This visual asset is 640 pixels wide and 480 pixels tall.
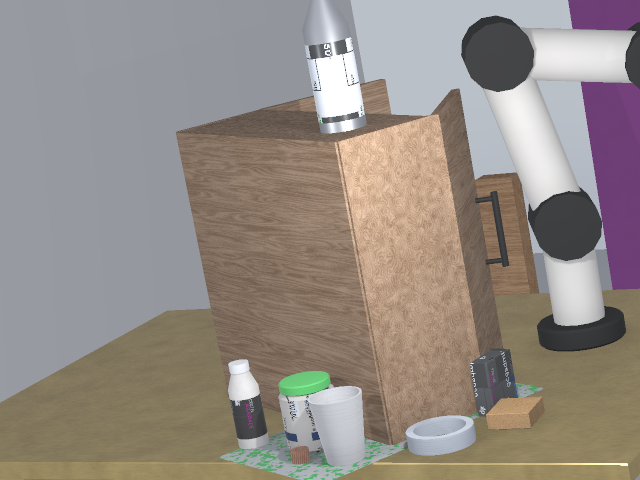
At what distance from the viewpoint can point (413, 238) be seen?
8.796 feet

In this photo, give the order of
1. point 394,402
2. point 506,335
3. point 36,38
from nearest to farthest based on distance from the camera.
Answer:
point 394,402 → point 506,335 → point 36,38

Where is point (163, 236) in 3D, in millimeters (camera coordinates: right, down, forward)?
(-539, -12, 6472)

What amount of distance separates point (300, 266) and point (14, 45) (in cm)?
325.8

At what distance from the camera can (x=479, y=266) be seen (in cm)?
286.3

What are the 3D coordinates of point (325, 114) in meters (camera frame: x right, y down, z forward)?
(0.008, -0.179, 2.687)

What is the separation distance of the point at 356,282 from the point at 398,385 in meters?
0.16

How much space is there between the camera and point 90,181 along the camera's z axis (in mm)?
6131

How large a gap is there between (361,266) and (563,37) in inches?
21.91

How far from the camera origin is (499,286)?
542.3 cm

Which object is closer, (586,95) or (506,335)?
(506,335)

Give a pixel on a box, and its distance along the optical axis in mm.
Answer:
(515, 413), 2657 mm

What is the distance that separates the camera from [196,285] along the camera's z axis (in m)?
6.63

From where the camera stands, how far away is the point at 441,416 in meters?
2.70

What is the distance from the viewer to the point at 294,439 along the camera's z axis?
271.9cm

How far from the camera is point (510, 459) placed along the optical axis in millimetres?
2542

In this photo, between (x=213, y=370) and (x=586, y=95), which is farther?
(x=586, y=95)

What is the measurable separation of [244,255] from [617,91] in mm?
1288
